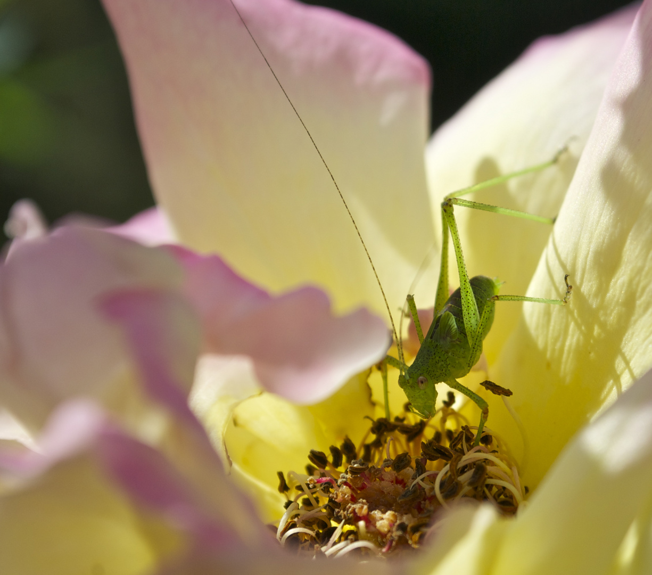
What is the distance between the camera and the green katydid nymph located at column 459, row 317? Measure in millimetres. 92 mm
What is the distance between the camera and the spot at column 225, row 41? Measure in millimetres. 82 mm
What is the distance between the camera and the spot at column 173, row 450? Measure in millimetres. 57 mm
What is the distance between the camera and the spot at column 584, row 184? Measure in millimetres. 75 mm
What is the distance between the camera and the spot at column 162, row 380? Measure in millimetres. 55 mm
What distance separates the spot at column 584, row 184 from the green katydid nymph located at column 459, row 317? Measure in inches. 0.8 in
